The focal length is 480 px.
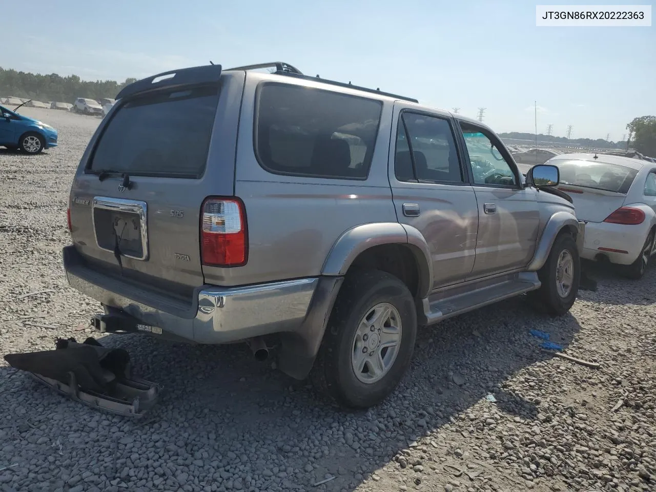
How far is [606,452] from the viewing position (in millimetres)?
2881

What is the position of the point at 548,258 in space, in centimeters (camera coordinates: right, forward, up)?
(223, 487, -12)

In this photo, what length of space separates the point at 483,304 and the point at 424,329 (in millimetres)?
790

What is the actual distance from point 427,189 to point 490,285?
4.61 ft

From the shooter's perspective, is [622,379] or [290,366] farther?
[622,379]

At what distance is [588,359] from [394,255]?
2.14 m

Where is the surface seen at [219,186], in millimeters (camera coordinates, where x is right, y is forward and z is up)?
(-533, 2350, 290)

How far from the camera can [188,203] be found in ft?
7.95

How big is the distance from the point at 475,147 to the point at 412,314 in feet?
5.65

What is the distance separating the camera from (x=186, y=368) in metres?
3.44

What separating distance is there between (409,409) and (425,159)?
5.80 feet

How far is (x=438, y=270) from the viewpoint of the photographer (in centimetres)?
352

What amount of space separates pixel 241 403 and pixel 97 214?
1491mm

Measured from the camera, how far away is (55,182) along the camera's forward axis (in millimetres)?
10680

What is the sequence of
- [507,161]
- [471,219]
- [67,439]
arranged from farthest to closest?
1. [507,161]
2. [471,219]
3. [67,439]

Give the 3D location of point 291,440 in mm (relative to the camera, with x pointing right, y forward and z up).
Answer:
(-211, 2760, -1118)

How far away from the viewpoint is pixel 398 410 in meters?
3.16

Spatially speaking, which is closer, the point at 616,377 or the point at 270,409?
the point at 270,409

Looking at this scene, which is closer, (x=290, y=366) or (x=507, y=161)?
(x=290, y=366)

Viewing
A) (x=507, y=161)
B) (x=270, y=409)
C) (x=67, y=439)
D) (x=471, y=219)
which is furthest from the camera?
(x=507, y=161)

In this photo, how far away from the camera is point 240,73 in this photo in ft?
8.48

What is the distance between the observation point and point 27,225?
6.94 m

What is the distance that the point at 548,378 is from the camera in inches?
147
